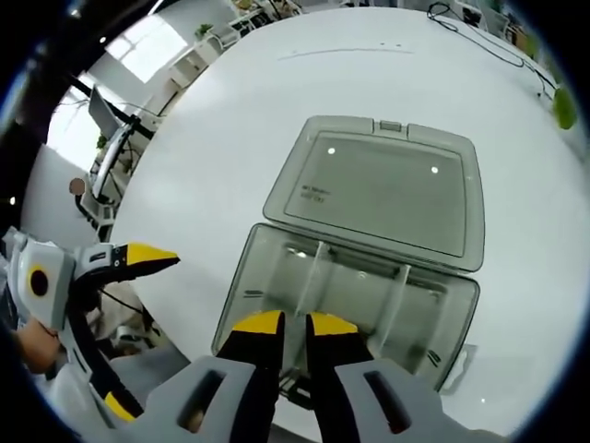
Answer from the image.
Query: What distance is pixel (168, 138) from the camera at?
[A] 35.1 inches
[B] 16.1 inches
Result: [B]
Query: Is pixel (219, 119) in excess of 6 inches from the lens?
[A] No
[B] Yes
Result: [B]
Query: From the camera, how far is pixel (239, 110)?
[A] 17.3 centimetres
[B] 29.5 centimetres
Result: [B]
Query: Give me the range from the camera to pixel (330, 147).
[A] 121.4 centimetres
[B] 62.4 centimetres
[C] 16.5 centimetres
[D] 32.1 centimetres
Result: [C]
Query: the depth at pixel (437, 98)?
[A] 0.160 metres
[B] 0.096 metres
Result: [A]
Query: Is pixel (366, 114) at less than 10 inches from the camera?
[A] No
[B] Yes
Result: [B]
